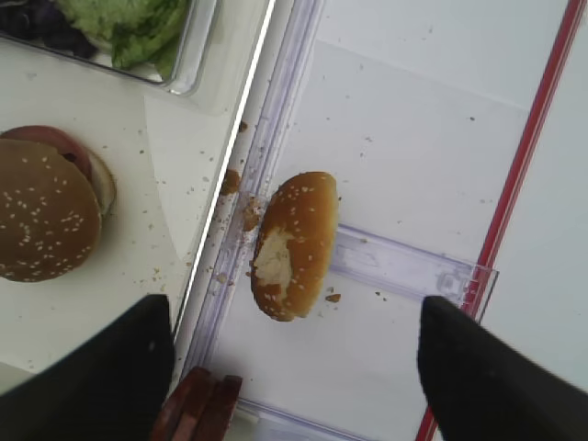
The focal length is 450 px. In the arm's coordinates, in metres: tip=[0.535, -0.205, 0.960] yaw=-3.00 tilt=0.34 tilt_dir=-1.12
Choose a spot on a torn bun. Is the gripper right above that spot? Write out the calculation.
Torn bun: pixel (291, 244)
Going straight down, the gripper lands at: (317, 259)
Offset right in the picture ≈ -0.013 m
Offset up in the picture ≈ 0.007 m
Picture right, in the arm's axes = (cos(yaw), sin(yaw)) = (cos(-3.00), sin(-3.00)) = (-0.990, -0.141)
Picture up, in the arm's axes = (-sin(yaw), cos(yaw)) = (0.141, -0.990)
Move = offset right × picture right + offset up × picture up = -0.013 × (-0.990, -0.141) + 0.007 × (0.141, -0.990) = (0.014, -0.005) m
New position = tip + move = (0.535, -0.205) + (0.014, -0.005) = (0.549, -0.210) m
Distance to move = √(0.014² + (-0.005)²) = 0.015 m
Lined up (within 0.02 m)? 0.015 < 0.02, so yes
